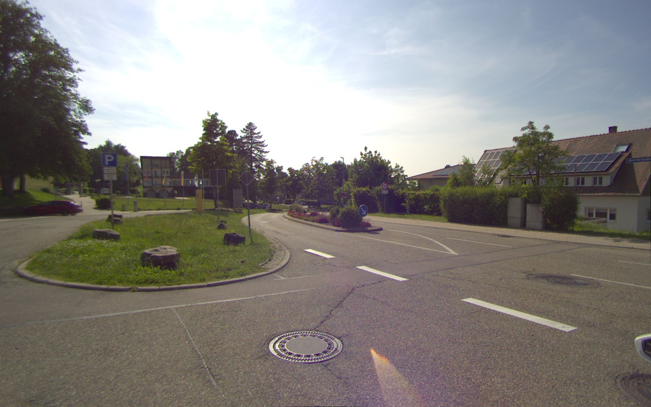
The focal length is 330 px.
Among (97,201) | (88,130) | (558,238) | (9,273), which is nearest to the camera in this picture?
(9,273)

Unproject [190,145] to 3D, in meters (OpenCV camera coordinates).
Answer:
(-14.01, -5.87, 33.89)

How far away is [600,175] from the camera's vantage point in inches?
1313

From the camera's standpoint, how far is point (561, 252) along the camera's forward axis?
975 centimetres

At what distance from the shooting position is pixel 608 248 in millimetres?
10407

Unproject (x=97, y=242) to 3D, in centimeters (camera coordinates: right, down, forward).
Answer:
(-583, 89, 843)

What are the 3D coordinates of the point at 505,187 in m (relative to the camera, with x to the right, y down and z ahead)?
(9.68, -0.96, 18.17)

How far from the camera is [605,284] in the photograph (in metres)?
6.09

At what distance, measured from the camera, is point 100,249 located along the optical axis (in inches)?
313

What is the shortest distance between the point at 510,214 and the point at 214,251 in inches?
610

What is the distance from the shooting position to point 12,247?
324 inches

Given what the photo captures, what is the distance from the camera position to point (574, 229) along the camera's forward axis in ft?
48.6

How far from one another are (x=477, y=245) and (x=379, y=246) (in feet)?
11.4

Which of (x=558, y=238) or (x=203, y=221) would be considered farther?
(x=203, y=221)

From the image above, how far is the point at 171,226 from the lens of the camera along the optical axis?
41.5 ft

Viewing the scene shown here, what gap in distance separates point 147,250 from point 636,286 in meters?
9.34

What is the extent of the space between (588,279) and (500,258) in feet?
7.68

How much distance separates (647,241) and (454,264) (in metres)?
8.83

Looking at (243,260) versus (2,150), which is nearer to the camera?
(243,260)

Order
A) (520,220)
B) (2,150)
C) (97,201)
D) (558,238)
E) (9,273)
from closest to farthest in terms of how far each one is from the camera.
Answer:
1. (9,273)
2. (558,238)
3. (520,220)
4. (2,150)
5. (97,201)

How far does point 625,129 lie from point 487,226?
100ft

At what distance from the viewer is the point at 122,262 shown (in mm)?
6345

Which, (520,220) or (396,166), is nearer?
(520,220)
